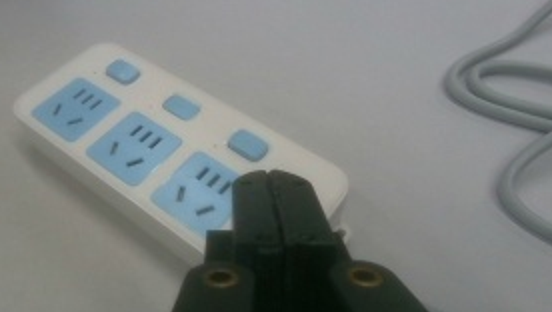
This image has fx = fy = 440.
The nearer to the camera, of point x=295, y=83 and point x=409, y=241, is point x=409, y=241.
Along the camera's viewing axis, point x=291, y=73 is 28.1 centimetres out.
The z-distance from the camera to point x=315, y=307 is 8.1 centimetres.
Relative to the camera, point x=469, y=87 sits at a depth of 28.2 centimetres.
From point x=469, y=87 to point x=445, y=269 it is 12.6 centimetres.
Point x=109, y=123 lies at roughly 20.7 centimetres from the camera.
Judging by eye, point x=445, y=269 is 20.9 centimetres from the camera.
